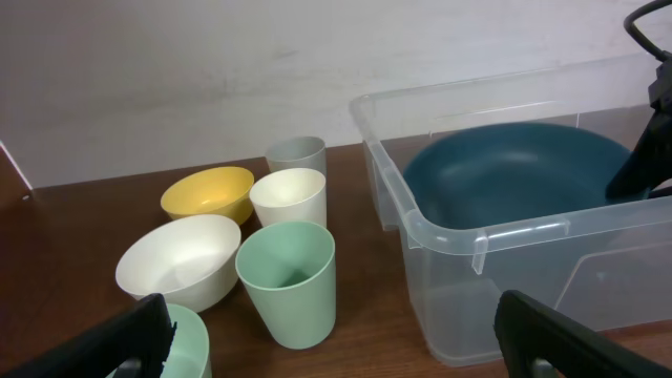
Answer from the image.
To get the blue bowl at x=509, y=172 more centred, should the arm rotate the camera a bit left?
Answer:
no
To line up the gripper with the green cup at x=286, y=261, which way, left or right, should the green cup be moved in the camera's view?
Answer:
right
